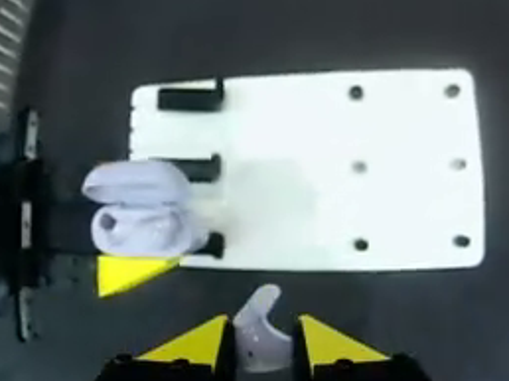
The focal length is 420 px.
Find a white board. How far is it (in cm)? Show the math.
Position in the image: (352, 166)
Endpoints: (305, 76), (309, 270)
Size in pixels = √((309 − 305)² + (270 − 76)²) = 194 px
Real size ≈ 15.6 cm
Distance from the camera = focal length × real size ÷ size in pixels = 420 × 15.6 ÷ 194 = 33.8 cm
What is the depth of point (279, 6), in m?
0.355
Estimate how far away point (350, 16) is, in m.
0.342
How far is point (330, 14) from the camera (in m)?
0.346
